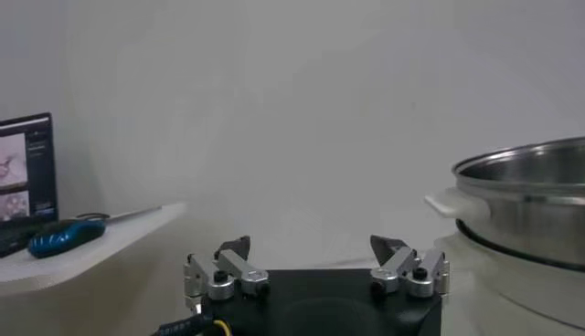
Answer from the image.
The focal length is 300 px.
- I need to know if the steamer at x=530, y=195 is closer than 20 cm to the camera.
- No
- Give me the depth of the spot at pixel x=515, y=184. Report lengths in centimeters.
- 26.5 cm
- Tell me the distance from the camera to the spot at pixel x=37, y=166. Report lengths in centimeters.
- 64.8 cm
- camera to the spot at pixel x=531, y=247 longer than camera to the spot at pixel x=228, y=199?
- No
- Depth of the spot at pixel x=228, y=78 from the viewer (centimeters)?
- 66.9 cm
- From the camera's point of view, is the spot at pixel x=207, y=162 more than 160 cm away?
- No
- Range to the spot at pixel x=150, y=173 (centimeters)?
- 71.3 cm
